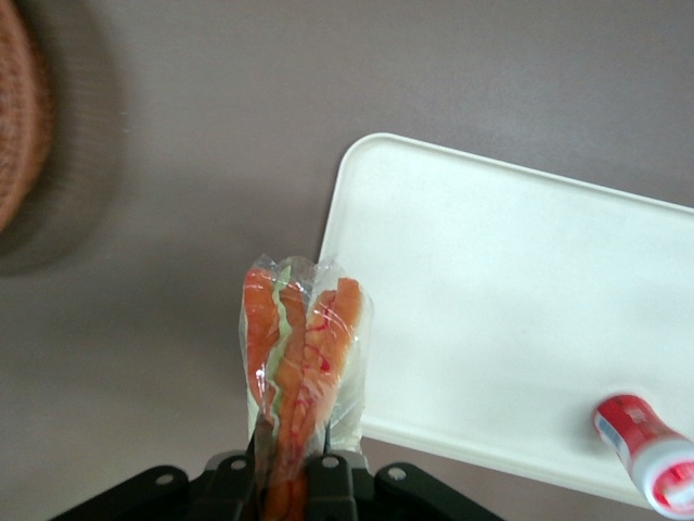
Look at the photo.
The sandwich at pixel [298, 353] or the spot at [568, 283]: which one is nearer the camera?
A) the spot at [568, 283] B) the sandwich at pixel [298, 353]
-> B
What's the z-distance of the basket at pixel [16, 118] from the camera?
A) 30.2 cm B) 17.7 cm C) 87.9 cm D) 51.5 cm
-> A
farther from camera: the spot at [505, 427] or the spot at [201, 16]?
A) the spot at [201, 16] B) the spot at [505, 427]
-> B
The spot at [561, 424] — depth?
A) 38.5 cm B) 80.7 cm
-> A
Along the viewing direction, how far away is the spot at [211, 101]?
A) 74.7 cm B) 34.3 cm
-> B
What's the camera's distance to the spot at [491, 282]?
A) 24.5 cm B) 16.7 cm C) 35.8 cm
-> C
Depth reading at the spot at [112, 268]?
A) 5.3 cm B) 10.3 cm C) 19.8 cm D) 38.3 cm
-> D
Roughly how far is the basket at pixel [16, 118] from the sandwich at pixel [298, 353] in the actual scene?
A) 30.7 cm B) 65.8 cm
-> A
